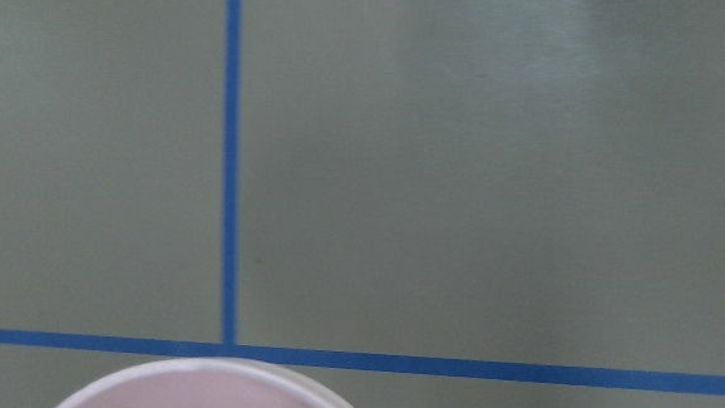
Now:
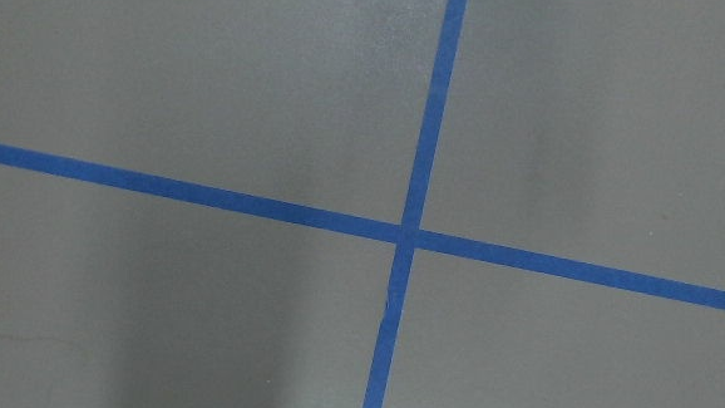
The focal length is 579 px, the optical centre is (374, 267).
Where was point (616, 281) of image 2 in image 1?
out of view
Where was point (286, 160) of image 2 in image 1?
out of view
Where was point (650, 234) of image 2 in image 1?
out of view
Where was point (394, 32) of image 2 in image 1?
out of view
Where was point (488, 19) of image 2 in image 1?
out of view
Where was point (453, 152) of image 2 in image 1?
out of view
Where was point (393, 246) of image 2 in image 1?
out of view
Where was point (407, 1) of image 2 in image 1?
out of view
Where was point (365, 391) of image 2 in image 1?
out of view
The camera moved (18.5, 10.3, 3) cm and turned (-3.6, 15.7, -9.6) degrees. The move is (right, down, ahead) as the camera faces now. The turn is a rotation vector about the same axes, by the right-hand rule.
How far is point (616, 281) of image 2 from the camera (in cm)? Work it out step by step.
In image 1: out of view, so can't triangulate
Estimated depth ≈ 31.4 cm
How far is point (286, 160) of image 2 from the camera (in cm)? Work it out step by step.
In image 1: out of view, so can't triangulate
Estimated depth ≈ 30.5 cm
